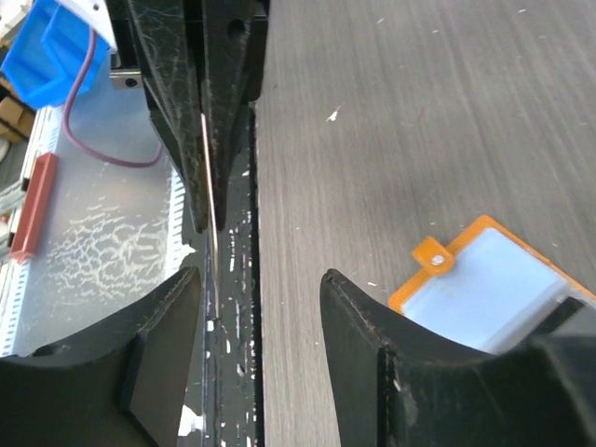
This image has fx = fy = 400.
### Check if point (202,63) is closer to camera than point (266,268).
yes

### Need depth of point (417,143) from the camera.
14.9 in

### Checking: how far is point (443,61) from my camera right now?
15.6 in

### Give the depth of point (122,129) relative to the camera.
25.7 in

